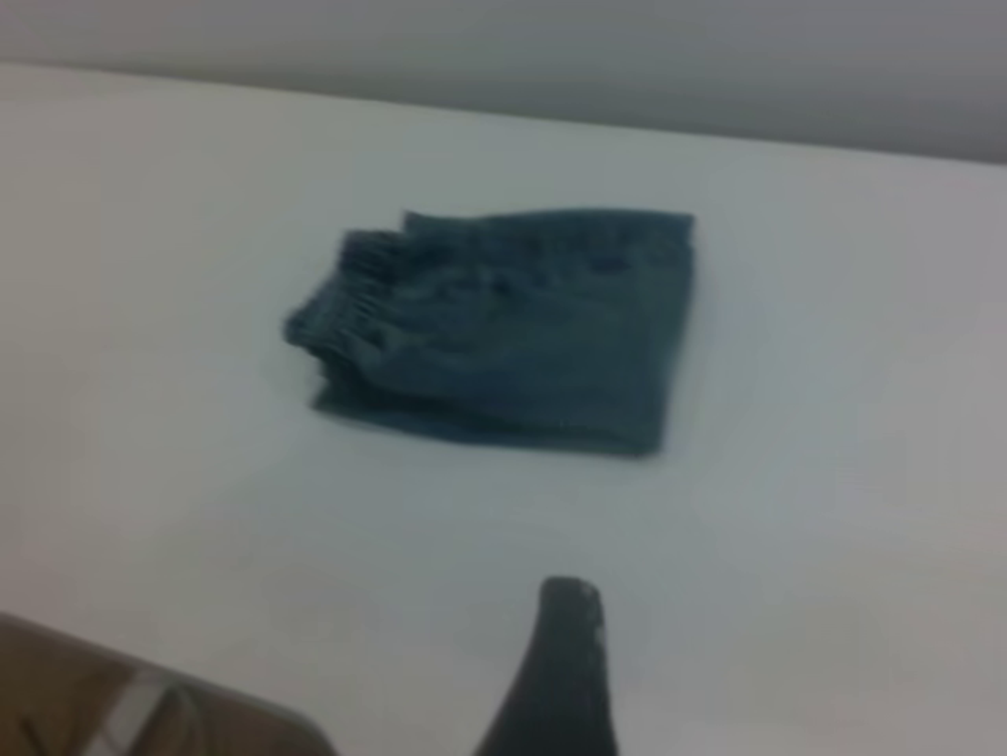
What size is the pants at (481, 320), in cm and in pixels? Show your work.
Real span ≈ 27.0 cm
Edges: (301, 306), (682, 337)
Span in the image = √((682 - 301)² + (337 - 306)²) = 382 px
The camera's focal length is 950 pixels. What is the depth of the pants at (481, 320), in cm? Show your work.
Depth = focal length · real span / span in the image = 950 · 27.0 / 382 = 67.1 cm
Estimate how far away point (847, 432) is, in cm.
61.0
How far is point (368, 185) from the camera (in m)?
0.861
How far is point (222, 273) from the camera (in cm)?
80.8
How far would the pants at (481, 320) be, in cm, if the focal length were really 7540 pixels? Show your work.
Depth = focal length · real span / span in the image = 7540 · 27.0 / 382 = 532.9 cm
